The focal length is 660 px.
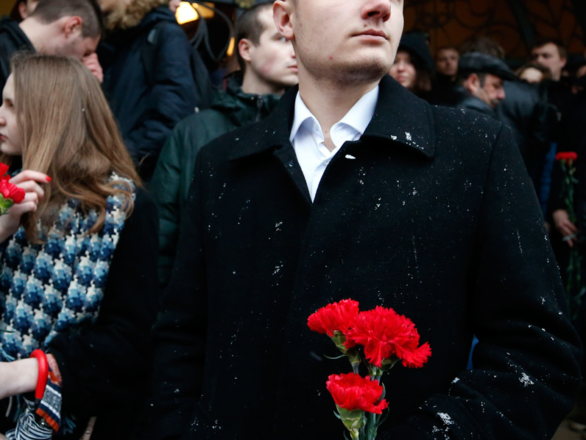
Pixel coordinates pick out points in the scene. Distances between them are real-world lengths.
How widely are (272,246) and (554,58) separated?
4487 mm

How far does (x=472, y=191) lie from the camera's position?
116 cm

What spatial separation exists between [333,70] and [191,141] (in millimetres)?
1444

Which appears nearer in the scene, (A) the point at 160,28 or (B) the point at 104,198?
(B) the point at 104,198

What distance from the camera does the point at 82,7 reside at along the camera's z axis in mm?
2712

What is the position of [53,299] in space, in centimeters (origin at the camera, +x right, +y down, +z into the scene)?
(-62, 21, 170)

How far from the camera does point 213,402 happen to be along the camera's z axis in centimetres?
123

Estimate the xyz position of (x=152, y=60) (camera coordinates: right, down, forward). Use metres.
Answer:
(-0.68, -0.77, 3.16)

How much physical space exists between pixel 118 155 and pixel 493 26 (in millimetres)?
6254

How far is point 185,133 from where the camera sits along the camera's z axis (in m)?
2.65

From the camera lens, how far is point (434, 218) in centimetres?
115

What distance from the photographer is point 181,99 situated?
307 cm

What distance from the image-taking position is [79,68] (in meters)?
1.90

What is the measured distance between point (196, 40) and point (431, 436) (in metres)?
4.13

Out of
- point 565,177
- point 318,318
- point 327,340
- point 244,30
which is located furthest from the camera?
point 565,177

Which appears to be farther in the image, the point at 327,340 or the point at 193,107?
the point at 193,107

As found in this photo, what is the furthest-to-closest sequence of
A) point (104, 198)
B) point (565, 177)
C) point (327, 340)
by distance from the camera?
1. point (565, 177)
2. point (104, 198)
3. point (327, 340)

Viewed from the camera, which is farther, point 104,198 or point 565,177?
point 565,177

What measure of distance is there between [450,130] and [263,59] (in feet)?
5.26

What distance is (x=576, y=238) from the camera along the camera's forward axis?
12.4 feet

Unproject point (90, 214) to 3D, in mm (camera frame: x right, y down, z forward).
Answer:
(-535, -14, 1733)

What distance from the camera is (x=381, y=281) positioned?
1125 millimetres

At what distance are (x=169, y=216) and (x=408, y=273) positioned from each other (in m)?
1.63
